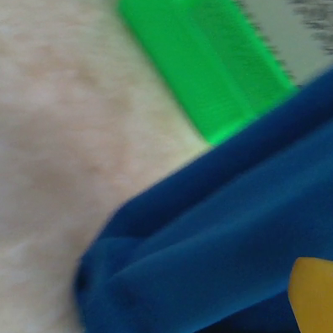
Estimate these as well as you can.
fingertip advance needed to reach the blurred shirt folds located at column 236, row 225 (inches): 1.3
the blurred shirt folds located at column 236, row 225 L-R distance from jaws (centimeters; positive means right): 4.4
